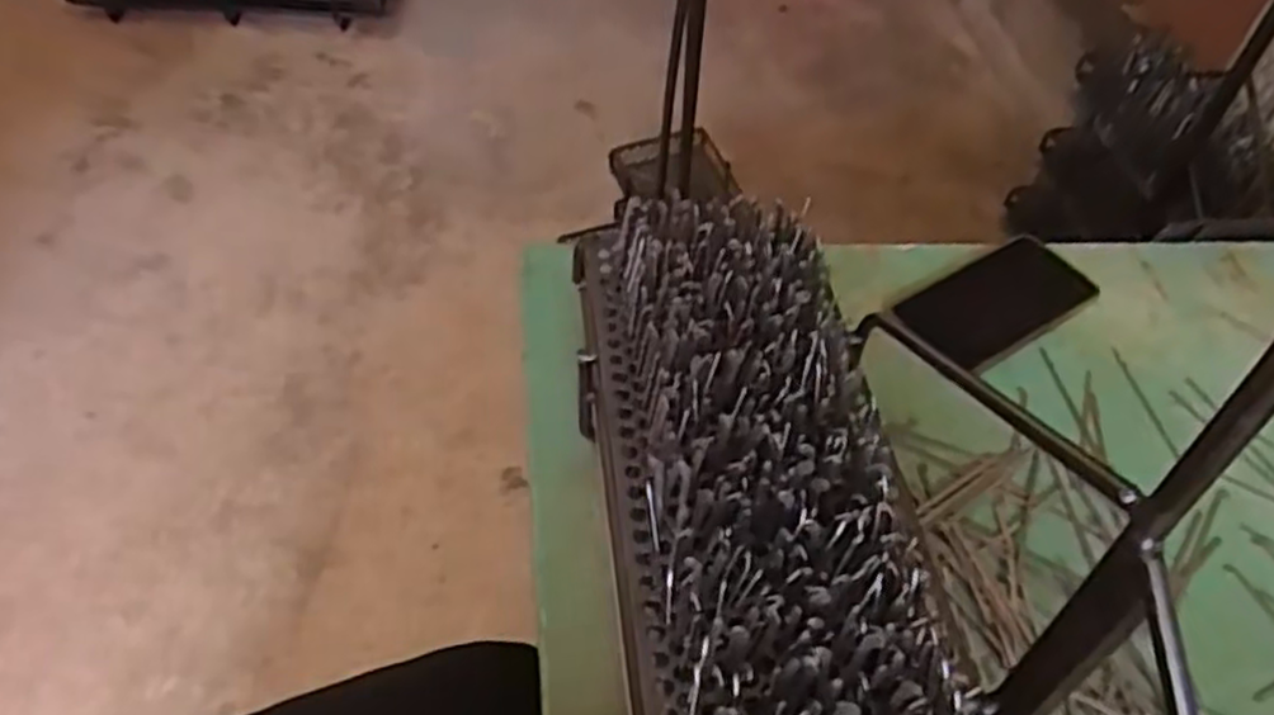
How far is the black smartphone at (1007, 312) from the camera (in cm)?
67.7
